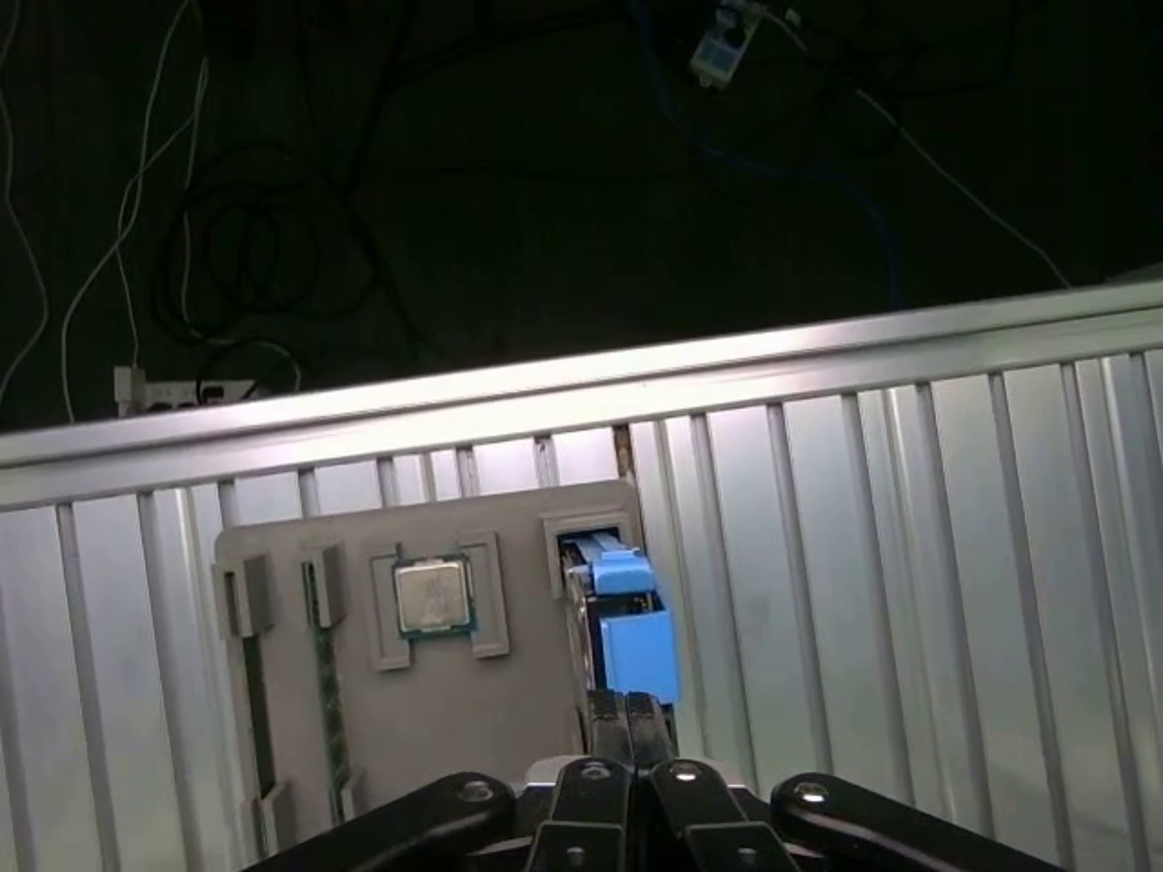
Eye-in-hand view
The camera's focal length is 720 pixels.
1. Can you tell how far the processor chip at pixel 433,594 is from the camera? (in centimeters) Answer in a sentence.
The processor chip at pixel 433,594 sits 33.8 centimeters from the camera.
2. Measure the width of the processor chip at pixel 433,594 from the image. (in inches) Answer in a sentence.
A gripper closing on the processor chip at pixel 433,594 needs an opening of about 1.3 inches.
